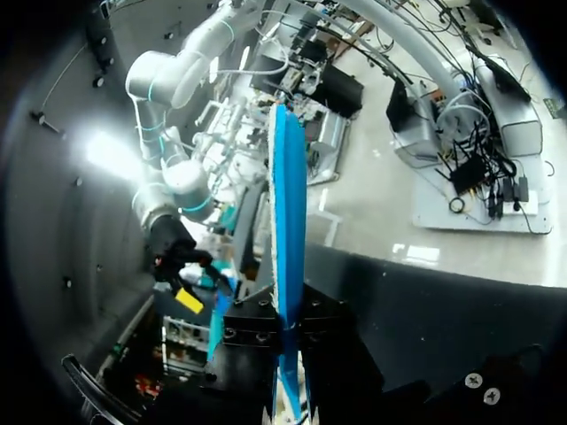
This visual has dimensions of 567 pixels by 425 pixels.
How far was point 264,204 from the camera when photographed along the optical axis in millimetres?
1314

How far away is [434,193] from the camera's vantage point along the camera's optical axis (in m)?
0.709

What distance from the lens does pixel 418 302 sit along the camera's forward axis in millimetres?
150

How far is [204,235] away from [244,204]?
3.255 m

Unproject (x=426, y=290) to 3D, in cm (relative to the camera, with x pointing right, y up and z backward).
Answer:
(14.4, -7.7, -14.6)

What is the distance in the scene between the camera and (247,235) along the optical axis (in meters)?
1.293

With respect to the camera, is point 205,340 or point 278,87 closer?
point 278,87

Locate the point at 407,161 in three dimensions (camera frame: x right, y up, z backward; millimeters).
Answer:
(607, 287, -786)

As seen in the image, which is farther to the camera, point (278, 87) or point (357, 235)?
point (278, 87)

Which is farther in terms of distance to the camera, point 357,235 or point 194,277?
point 194,277

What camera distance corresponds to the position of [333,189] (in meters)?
1.806

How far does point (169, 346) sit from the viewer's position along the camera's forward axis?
9.619 feet

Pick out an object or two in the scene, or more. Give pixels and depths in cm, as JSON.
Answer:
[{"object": "insole", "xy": [288, 222], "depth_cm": 7.5}]

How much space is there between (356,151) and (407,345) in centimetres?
171.0

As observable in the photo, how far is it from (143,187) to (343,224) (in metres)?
1.419

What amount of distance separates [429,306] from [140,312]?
17.013ft

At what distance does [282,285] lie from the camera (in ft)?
0.262

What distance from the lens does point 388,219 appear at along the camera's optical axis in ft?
3.463
